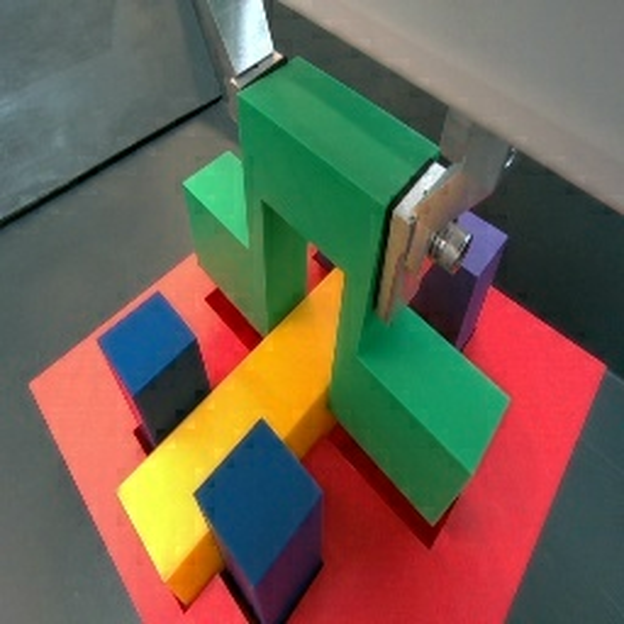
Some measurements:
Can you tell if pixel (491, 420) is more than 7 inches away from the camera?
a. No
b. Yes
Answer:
a
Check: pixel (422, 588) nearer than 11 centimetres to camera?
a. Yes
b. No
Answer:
b
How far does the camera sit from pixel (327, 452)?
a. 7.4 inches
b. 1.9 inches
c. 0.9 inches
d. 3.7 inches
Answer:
a
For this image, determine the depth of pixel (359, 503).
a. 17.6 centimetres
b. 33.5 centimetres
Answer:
a
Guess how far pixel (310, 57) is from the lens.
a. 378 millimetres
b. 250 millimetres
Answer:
a
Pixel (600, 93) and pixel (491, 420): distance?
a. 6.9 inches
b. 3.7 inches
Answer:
b
